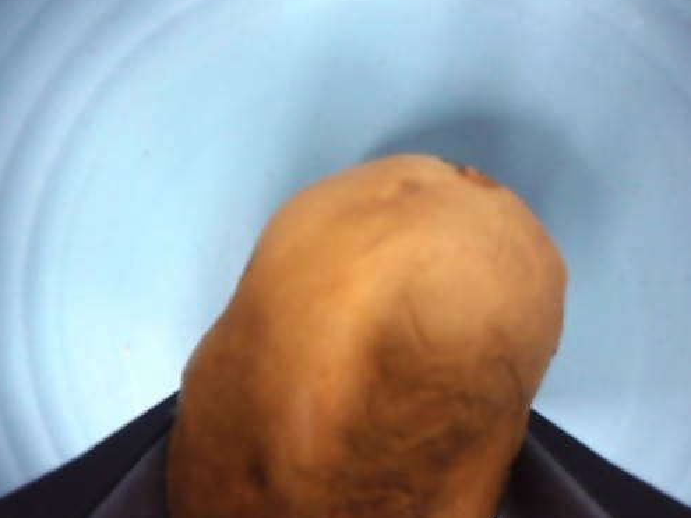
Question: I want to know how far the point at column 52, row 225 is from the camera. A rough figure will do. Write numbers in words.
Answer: Five inches

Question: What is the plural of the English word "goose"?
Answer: Geese

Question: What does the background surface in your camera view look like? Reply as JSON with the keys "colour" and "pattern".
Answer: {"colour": "light blue", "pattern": "curved rings near the edges"}

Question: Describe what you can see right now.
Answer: A brownish-orange, potato-like object with dark patches is up close between dark gripper fingers, with a light blue, ringed surface behind it.

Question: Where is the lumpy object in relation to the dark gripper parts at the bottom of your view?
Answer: Between them

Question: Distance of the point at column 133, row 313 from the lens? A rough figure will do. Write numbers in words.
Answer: Six inches

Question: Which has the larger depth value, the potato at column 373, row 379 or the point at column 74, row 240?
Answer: The point at column 74, row 240

